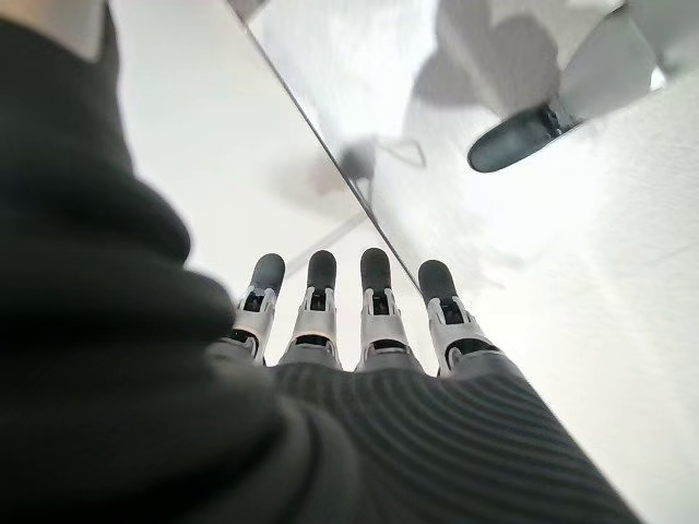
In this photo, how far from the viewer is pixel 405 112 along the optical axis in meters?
0.516

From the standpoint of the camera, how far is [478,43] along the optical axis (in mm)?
464

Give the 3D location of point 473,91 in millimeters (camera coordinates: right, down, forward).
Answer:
(227, -258, 481)

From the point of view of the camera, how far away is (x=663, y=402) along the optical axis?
506mm

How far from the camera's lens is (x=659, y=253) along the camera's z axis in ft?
1.516

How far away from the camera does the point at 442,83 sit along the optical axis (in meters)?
0.491

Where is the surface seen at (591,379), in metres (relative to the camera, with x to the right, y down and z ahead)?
(0.447, 0.189, 0.530)

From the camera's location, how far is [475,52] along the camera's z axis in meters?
0.468

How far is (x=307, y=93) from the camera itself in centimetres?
55.1

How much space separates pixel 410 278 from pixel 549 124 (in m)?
0.293

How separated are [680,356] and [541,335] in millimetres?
198

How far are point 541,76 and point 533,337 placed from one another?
398 millimetres

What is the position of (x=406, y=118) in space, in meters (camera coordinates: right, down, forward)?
(0.138, -0.233, 0.517)

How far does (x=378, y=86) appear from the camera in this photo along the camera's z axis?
0.518 metres

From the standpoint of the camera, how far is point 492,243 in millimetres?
526

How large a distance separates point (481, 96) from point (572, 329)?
0.394m

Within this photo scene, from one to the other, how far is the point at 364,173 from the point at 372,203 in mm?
54

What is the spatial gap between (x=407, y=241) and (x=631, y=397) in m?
0.441
